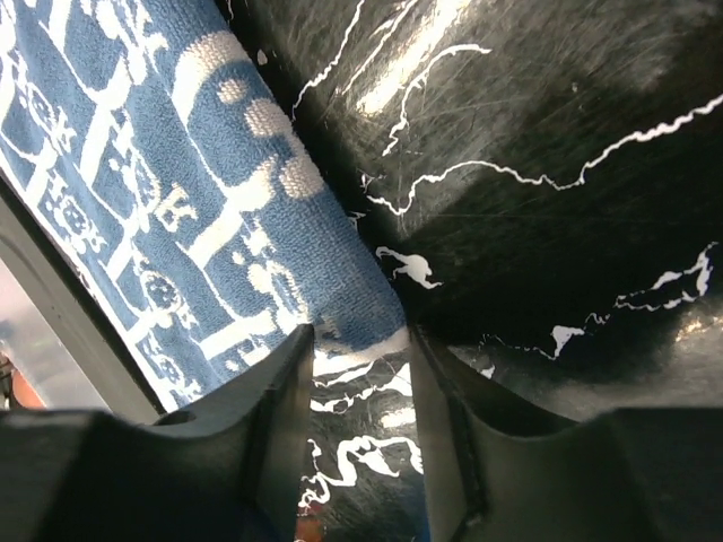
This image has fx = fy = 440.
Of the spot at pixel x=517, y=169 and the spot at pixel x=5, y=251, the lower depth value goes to the spot at pixel x=517, y=169.
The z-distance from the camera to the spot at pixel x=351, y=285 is 141 millimetres.
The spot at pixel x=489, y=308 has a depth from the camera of 130 millimetres.
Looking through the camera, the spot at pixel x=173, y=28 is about 135 millimetres away.
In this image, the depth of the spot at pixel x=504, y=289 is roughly 124 millimetres.
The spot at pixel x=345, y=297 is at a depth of 143 millimetres.
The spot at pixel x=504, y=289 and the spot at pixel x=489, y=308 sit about 8 millimetres from each other.
